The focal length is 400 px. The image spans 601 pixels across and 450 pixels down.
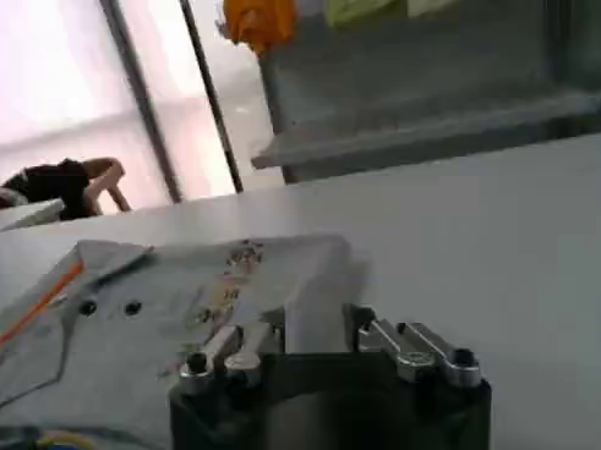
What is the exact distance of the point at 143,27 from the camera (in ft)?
5.47

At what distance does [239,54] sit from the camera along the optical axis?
1593mm

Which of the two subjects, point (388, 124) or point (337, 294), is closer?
point (337, 294)

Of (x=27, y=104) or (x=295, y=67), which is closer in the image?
(x=295, y=67)

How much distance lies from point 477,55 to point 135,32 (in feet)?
4.46

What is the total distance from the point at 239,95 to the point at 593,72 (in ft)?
4.00

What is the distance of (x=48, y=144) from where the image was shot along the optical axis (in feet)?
6.75

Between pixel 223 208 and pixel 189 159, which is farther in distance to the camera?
pixel 189 159

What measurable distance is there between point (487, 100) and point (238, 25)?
656 millimetres

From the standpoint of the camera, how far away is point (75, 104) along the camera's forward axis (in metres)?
1.92

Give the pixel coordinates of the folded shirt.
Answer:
(157, 306)

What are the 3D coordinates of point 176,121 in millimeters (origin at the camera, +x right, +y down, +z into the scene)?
(-563, -469, 1826)

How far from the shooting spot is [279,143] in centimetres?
128.0

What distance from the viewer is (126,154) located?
6.486 ft

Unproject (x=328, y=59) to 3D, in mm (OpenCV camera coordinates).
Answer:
(94, -556, 1346)

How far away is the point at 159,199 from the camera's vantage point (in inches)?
80.69

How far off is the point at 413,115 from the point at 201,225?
75.5cm

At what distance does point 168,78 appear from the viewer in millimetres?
1741
